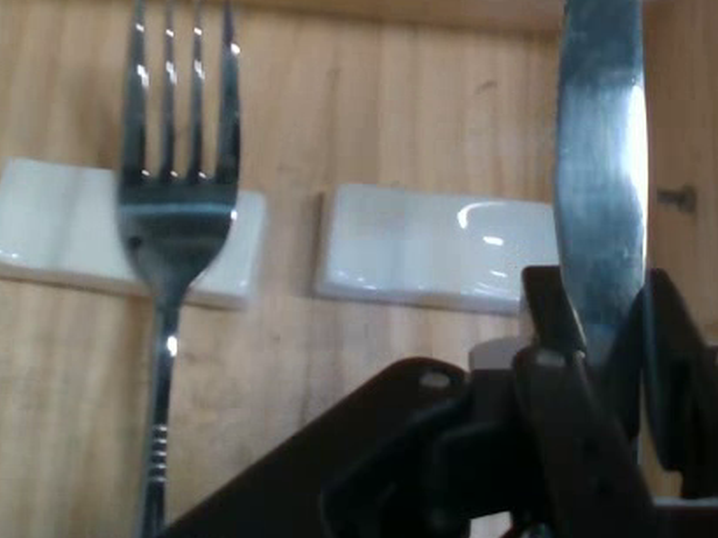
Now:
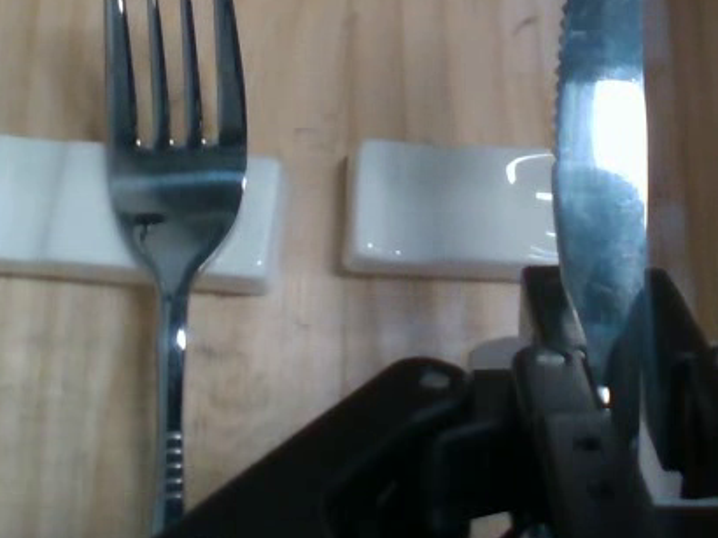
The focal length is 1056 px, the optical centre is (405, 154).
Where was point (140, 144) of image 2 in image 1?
[147, 174]
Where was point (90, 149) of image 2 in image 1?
[101, 176]
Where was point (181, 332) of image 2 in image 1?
[172, 338]
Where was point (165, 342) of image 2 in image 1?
[157, 347]
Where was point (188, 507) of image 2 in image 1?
[166, 491]
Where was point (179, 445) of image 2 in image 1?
[164, 436]
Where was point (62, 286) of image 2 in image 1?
[67, 292]
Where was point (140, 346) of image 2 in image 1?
[133, 349]
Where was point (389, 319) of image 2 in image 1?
[351, 338]
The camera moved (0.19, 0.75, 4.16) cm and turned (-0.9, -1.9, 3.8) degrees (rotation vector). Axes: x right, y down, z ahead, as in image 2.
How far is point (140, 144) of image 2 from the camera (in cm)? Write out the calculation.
In image 1: (147, 174)
Lens distortion: small
Corrected for the turn = (147, 174) rotated by (0.9, 1.9, -3.8) degrees = (185, 173)
Parallax in x = 185 − 140 = 45 px
Pixels from centre = 185 − 405 = -220 px
Depth = (focal length × move right − pixels from centre × move ahead) / parallax = (1056 × 0.19 − (-220) × 4.16) / 45 = (200.64 − (-915.2)) / 45 = 1115.84 / 45 = 24.8 cm
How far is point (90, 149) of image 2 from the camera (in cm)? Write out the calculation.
In image 1: (101, 176)
Lens distortion: small
Corrected for the turn = (101, 176) rotated by (0.9, 1.9, -3.8) degrees = (140, 178)
Parallax in x = 140 − 90 = 50 px
Pixels from centre = 140 − 405 = -265 px
Depth = (focal length × move right − pixels from centre × move ahead) / parallax = (1056 × 0.19 − (-265) × 4.16) / 50 = (200.64 − (-1102.4)) / 50 = 1303.04 / 50 = 26.1 cm
